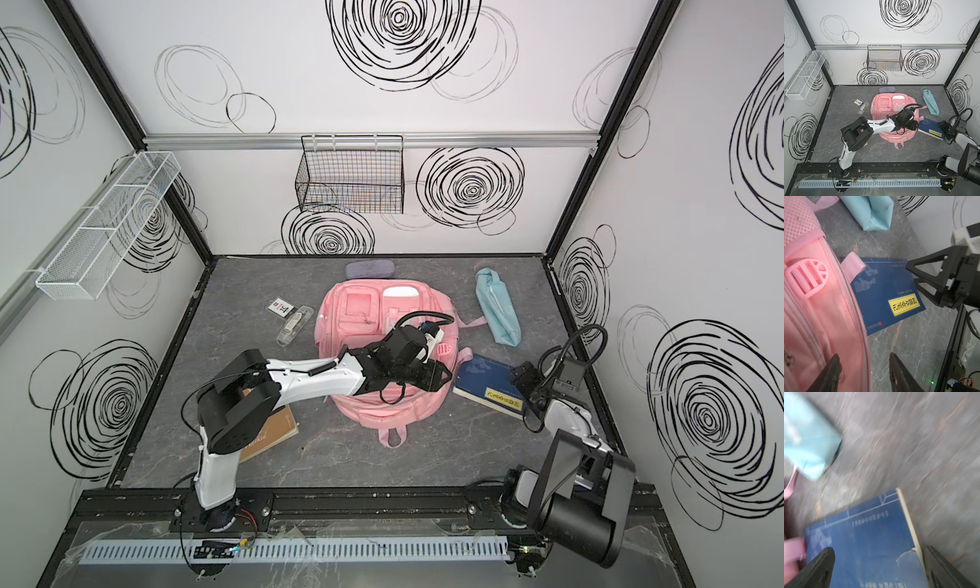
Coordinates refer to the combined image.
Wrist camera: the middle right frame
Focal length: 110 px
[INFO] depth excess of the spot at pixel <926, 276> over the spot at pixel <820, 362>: 100 mm
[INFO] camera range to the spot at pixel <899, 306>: 239 mm
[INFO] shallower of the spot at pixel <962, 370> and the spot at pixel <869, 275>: The spot at pixel <869, 275>
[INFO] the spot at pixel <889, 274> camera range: 243 mm
